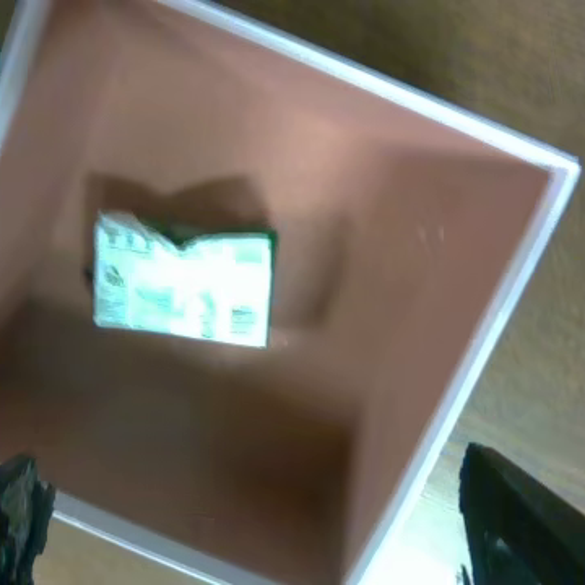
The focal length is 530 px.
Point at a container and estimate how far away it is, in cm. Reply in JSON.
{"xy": [238, 457], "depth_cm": 29.0}
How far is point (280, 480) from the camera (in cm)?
29.0
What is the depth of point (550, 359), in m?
0.27
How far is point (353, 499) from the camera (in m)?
0.24
